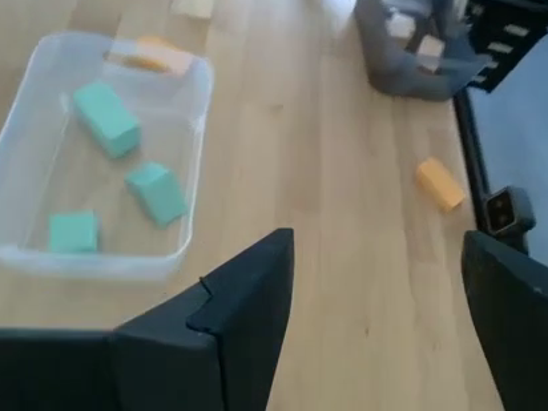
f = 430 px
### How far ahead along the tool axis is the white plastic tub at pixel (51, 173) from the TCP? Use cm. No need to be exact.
26

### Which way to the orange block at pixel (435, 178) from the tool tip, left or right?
right

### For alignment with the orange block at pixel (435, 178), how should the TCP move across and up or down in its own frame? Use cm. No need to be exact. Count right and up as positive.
[10, -12]

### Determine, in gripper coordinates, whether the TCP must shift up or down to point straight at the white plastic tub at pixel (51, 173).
down

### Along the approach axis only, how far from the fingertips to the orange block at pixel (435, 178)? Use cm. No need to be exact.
38

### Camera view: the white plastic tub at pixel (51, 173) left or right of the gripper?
left

